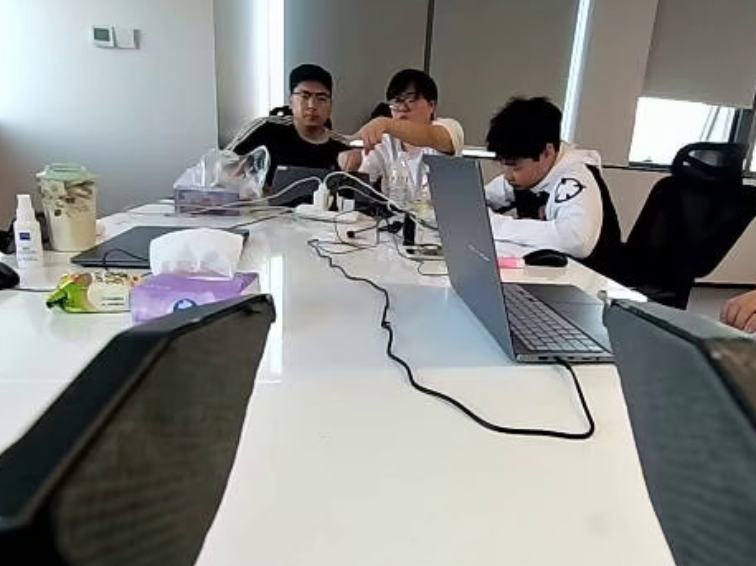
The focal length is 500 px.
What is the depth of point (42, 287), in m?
0.639
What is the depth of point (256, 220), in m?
1.207
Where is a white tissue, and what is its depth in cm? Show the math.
Position in the image: (198, 251)
Endpoints: (194, 275), (197, 230)
Size in pixels = √((197 - 194)² + (275 - 230)²) = 45 px
Actual size ≈ 5.5 cm
Depth = focal length × actual size / size in pixels = 500 × 5.5 / 45 = 61.1 cm
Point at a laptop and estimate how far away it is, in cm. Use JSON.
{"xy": [540, 322], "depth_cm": 69.7}
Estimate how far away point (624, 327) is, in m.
0.093
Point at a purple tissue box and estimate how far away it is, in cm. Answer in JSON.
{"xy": [165, 294], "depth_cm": 54.6}
